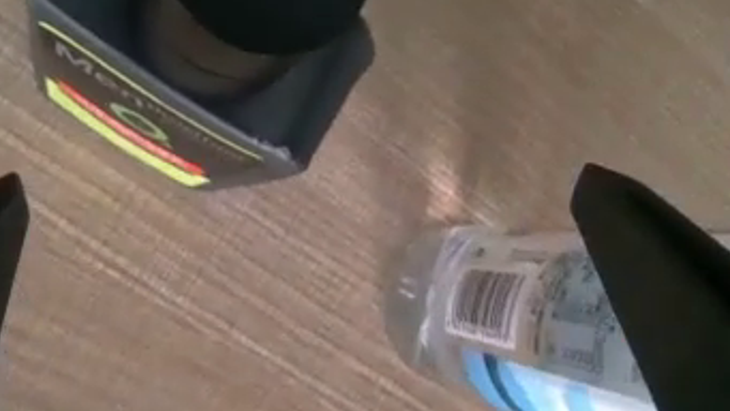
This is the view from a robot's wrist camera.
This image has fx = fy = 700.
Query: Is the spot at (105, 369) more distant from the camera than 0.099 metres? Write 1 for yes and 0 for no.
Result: 1
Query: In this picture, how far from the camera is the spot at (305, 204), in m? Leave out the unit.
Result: 0.243
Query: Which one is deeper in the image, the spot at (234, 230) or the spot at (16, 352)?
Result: spot at (234, 230)
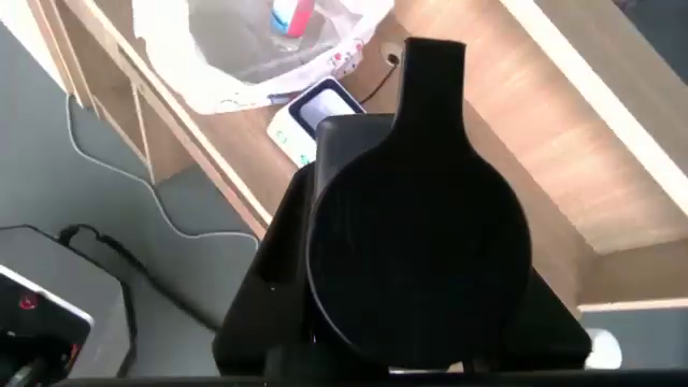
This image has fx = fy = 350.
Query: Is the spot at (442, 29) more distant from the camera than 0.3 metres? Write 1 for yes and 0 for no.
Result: 1
